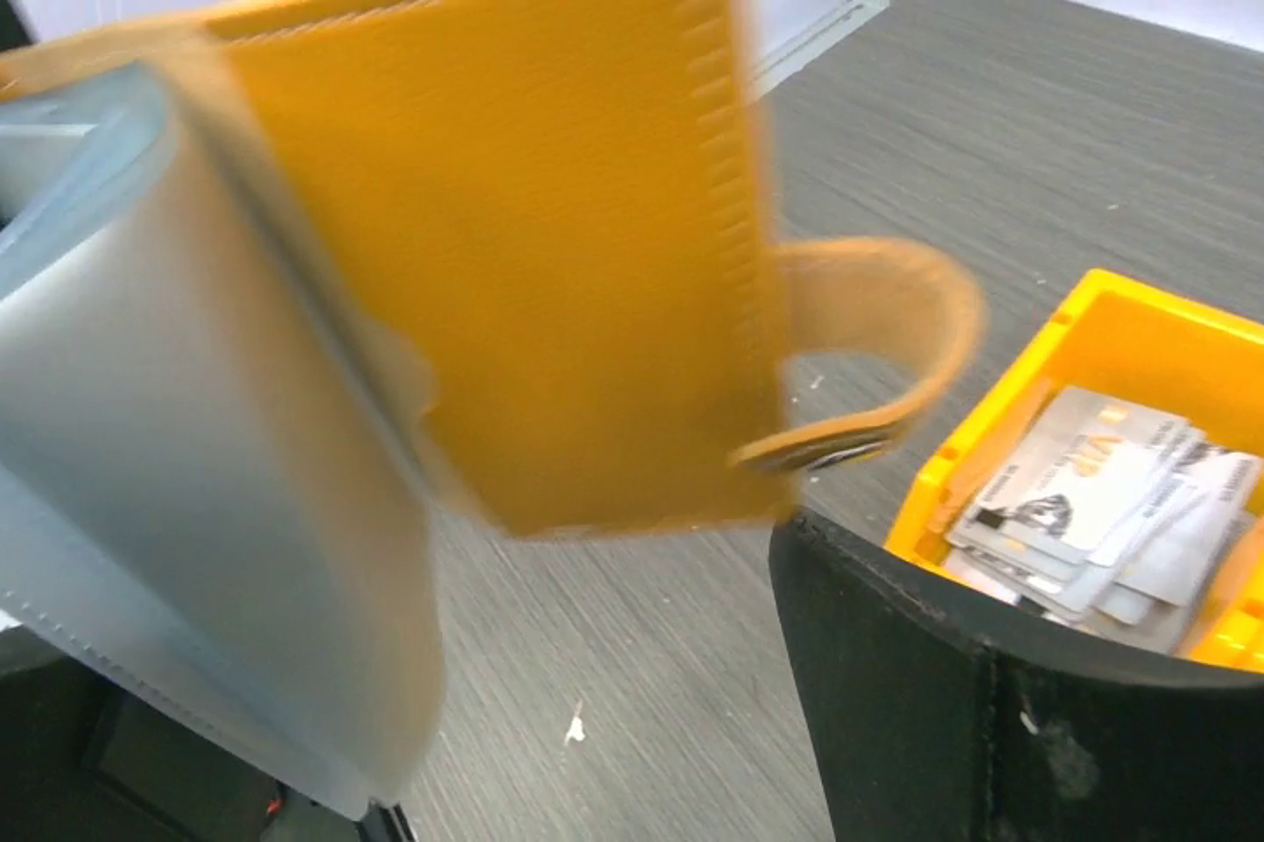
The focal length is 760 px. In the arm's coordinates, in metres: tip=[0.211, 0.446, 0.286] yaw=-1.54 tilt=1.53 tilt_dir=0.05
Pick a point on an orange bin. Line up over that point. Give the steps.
Orange bin: at (1161, 342)
Where the gripper would land: (544, 522)
Gap right in the image: about 0.229 m
Gap up in the image: about 0.163 m
Image right, in the arm's axes = (cos(yaw), sin(yaw)) = (cos(-1.54), sin(-1.54)) = (0.031, -1.000)
Image up, in the arm's axes = (-sin(yaw), cos(yaw)) = (1.000, 0.031)
Move = gap right * image right + gap up * image up = 0.229 * (0.031, -1.000) + 0.163 * (1.000, 0.031) = (0.170, -0.224) m
Goal = tip + move = (0.211, 0.446) + (0.170, -0.224) = (0.381, 0.222) m
Distance to move = sqrt(0.170^2 + (-0.224)^2) = 0.281 m
Already lined up (within 0.02 m)? 0.281 >= 0.02, so no
